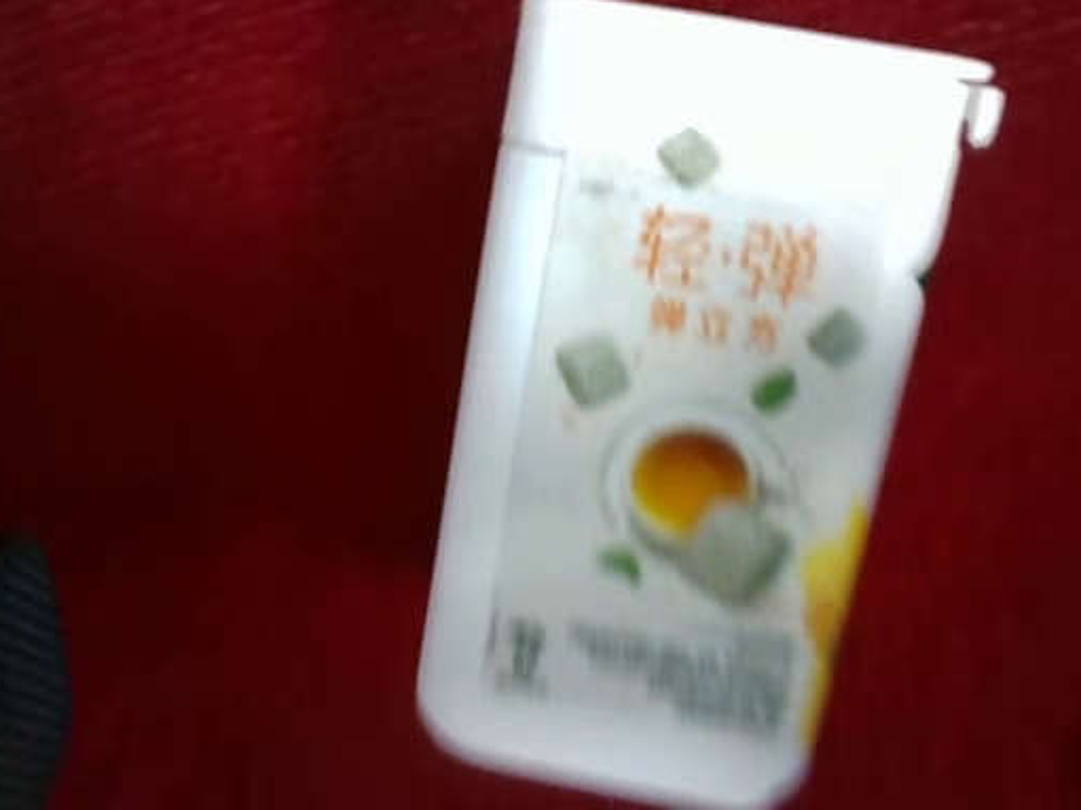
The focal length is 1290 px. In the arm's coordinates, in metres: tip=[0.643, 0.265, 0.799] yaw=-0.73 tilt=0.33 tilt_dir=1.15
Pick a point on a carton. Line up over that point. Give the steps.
Carton: at (694, 409)
Spot straight below the gripper: (596, 584)
Error right in the picture ≈ 0.010 m
Error up in the picture ≈ 0.017 m
Picture right, in the arm's axes = (cos(yaw), sin(yaw)) = (cos(-0.73), sin(-0.73)) = (0.745, -0.667)
Picture up, in the arm's axes = (-sin(yaw), cos(yaw)) = (0.667, 0.745)
Move = error right × picture right + error up × picture up = 0.010 × (0.745, -0.667) + 0.017 × (0.667, 0.745) = (0.019, 0.006) m
Target = tip + move = (0.643, 0.265) + (0.019, 0.006) = (0.662, 0.271) m
Distance to move = √(0.019² + 0.006²) = 0.01992 m
Lined up already (within 0.02 m)? 0.01992 < 0.02, so yes
